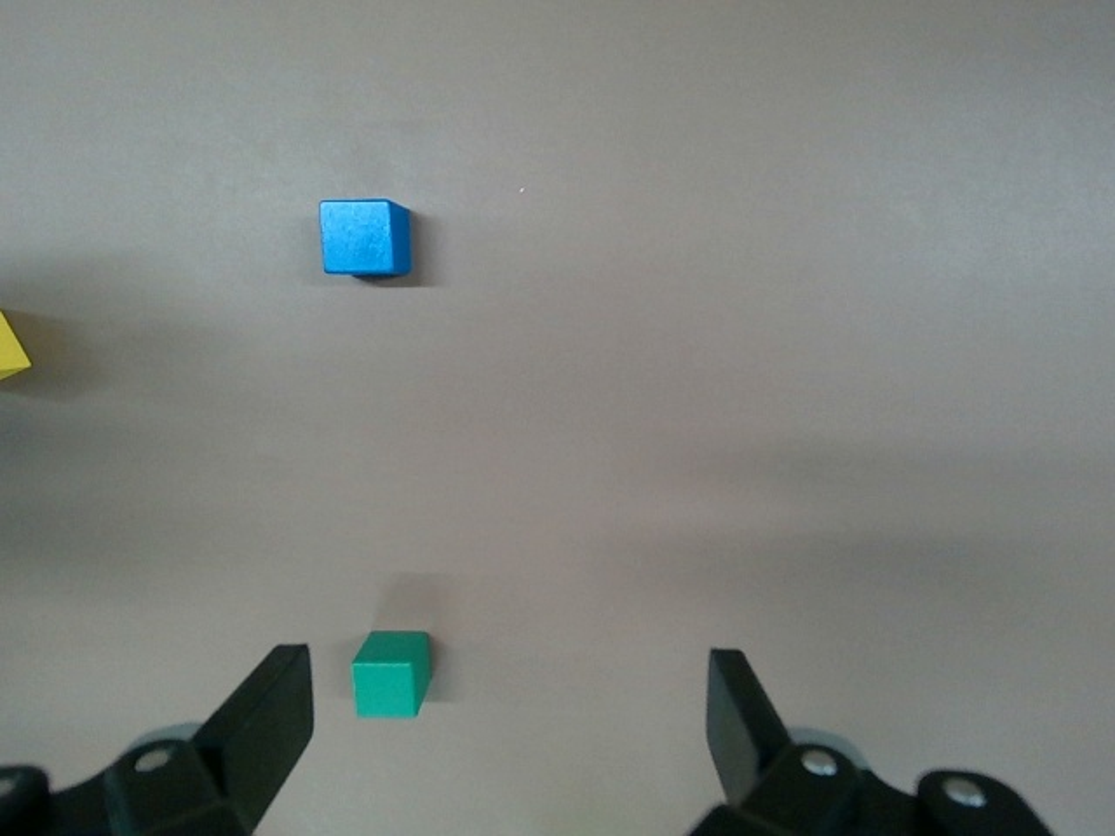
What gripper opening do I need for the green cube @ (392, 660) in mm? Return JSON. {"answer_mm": 61}
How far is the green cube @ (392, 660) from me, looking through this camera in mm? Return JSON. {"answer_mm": 528}
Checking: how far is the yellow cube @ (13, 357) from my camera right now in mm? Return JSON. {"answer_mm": 519}
